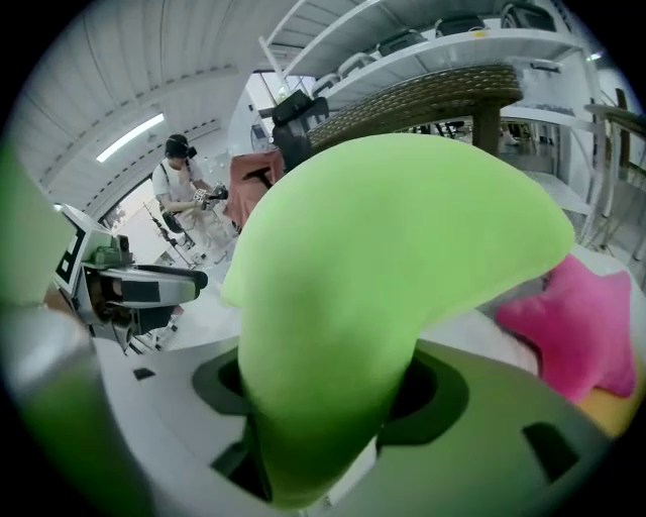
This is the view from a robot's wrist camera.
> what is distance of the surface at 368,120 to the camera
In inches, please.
12.3
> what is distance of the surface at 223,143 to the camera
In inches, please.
110.6
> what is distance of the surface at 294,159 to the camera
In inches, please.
42.4
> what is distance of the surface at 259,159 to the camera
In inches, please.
39.7
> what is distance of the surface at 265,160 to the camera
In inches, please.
41.2
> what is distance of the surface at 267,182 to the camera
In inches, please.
40.3
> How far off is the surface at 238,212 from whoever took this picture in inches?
49.1
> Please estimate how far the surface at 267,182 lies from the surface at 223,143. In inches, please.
139.7
